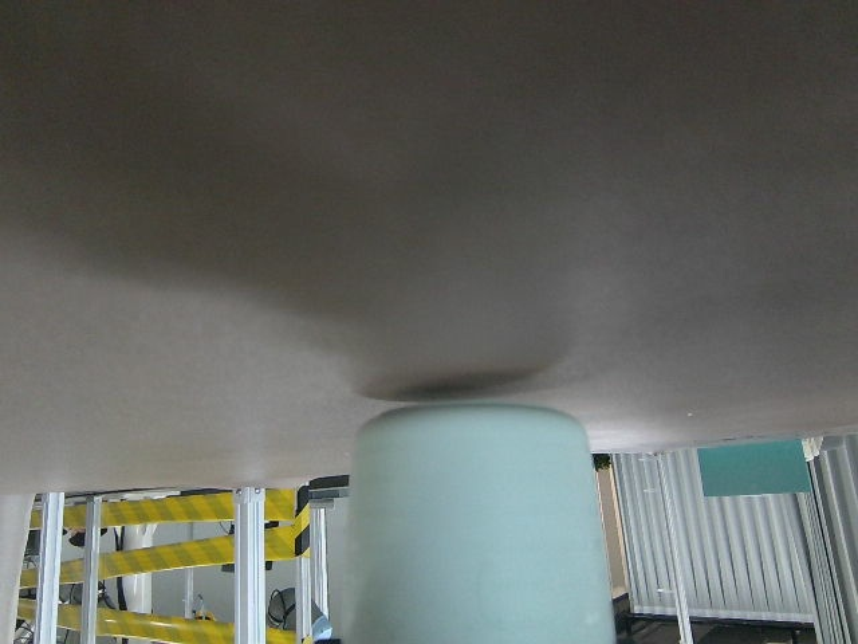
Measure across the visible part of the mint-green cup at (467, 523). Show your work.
Real span ≈ 5.0 cm
Edge pixels: (349, 523), (601, 523)
Span in pixels = 601 - 349 = 252 px
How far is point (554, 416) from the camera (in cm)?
12.7
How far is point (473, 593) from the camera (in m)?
0.10
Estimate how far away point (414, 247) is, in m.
0.06
